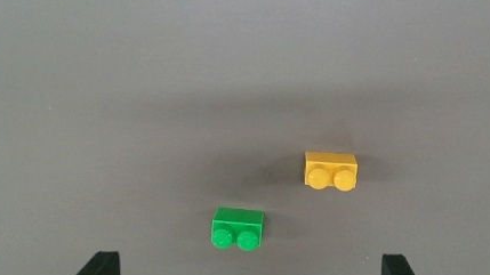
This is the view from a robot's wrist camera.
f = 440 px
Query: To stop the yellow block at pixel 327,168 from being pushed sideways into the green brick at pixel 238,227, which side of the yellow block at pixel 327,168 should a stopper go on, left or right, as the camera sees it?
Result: left
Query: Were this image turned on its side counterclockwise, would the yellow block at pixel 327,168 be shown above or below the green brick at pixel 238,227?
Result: above
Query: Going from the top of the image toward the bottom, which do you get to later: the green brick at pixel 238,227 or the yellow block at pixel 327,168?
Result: the green brick
